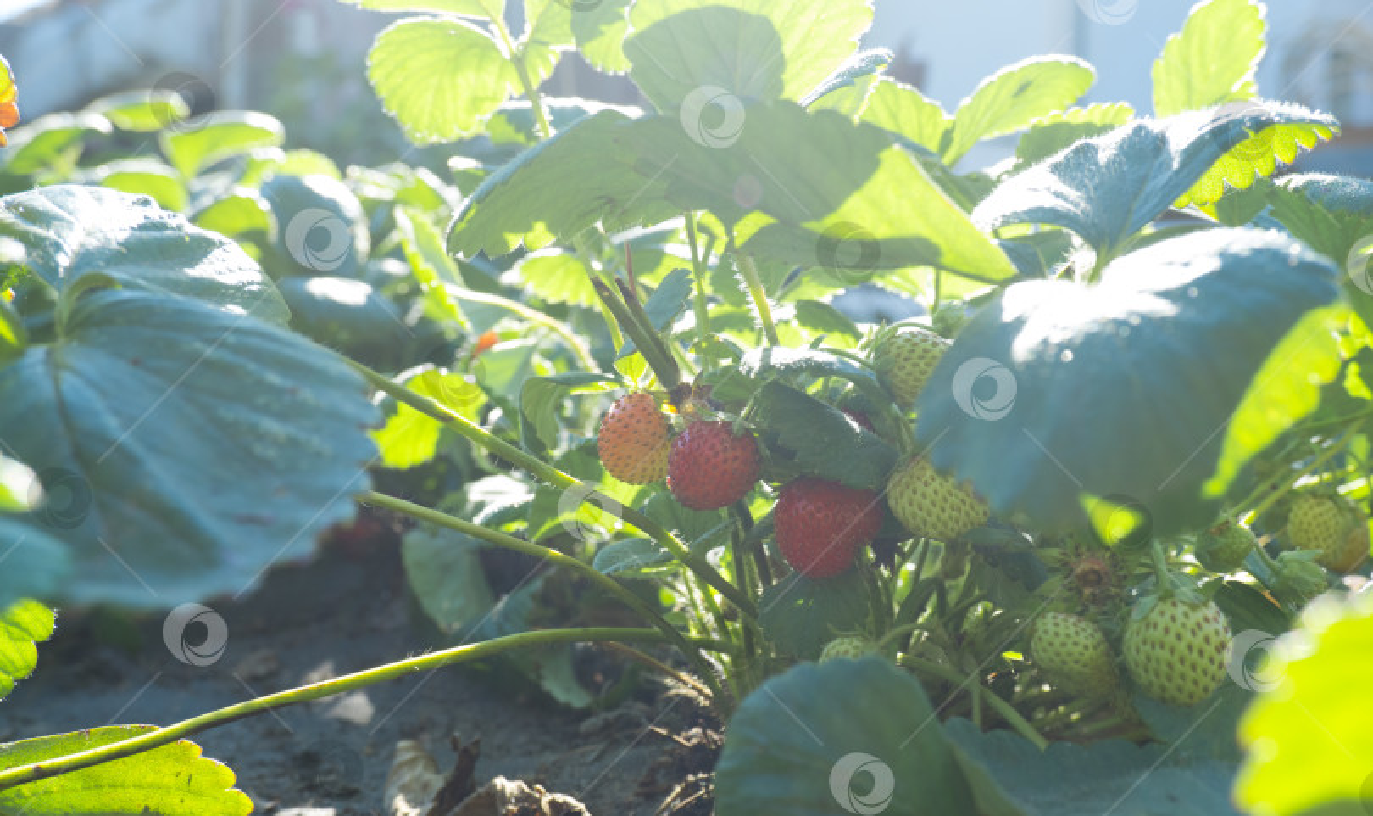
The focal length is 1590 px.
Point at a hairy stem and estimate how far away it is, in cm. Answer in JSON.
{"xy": [560, 480], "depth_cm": 45.1}
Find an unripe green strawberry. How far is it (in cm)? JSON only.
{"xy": [1178, 650], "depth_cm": 37.9}
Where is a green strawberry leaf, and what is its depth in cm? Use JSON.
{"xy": [1136, 379], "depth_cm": 31.0}
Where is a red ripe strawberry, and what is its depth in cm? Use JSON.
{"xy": [824, 525], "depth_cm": 41.2}
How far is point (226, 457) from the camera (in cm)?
32.4
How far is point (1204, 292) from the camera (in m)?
0.319
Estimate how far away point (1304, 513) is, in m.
0.491
